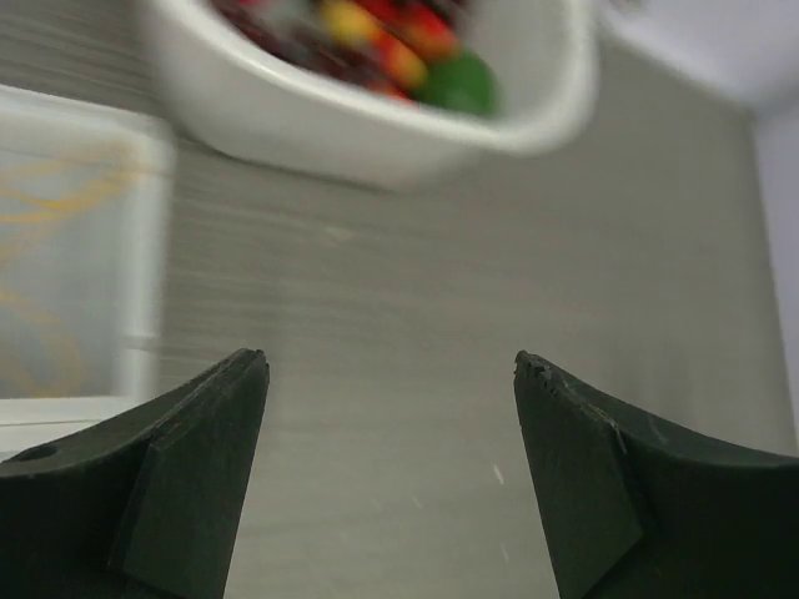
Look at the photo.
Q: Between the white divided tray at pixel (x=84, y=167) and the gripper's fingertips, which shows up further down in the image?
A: The gripper's fingertips are further down in the image.
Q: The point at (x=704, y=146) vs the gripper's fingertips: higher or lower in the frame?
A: In the frame, the point at (x=704, y=146) appears higher than the gripper's fingertips.
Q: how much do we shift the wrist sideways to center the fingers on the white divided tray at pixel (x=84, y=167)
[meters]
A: My estimate is 0.181 meters left.
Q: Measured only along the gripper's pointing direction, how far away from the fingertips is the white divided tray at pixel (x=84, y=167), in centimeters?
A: 16.3 centimeters.
